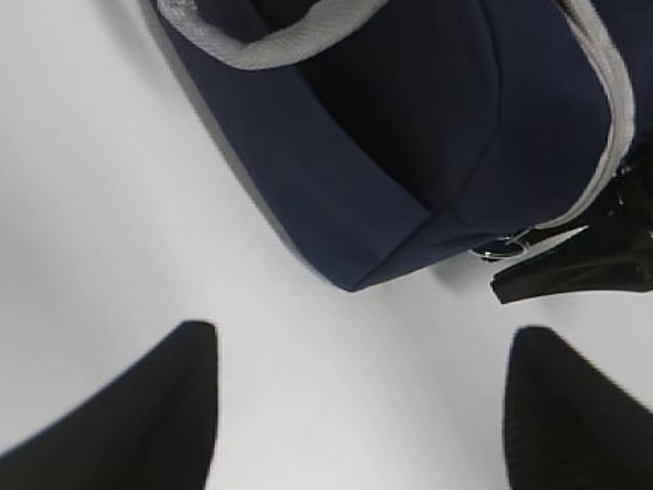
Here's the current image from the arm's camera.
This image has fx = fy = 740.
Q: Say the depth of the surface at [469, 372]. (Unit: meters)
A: 0.406 m
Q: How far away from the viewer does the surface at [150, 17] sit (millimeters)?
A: 386 mm
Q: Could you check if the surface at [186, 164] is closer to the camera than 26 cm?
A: nope
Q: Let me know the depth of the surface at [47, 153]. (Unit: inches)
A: 14.4 in
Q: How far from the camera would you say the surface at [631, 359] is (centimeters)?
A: 42.1 cm
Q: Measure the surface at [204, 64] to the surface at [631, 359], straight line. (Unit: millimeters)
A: 284 mm
